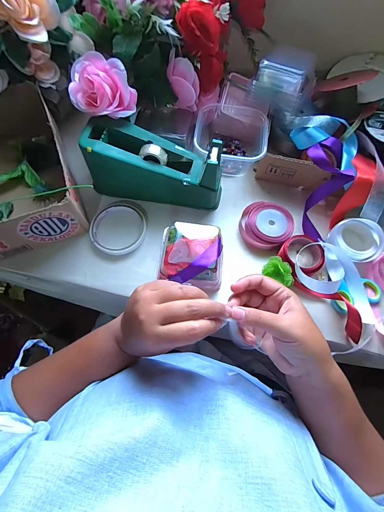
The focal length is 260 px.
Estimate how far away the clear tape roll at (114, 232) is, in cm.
41.2
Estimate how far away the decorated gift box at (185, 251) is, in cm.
37.9
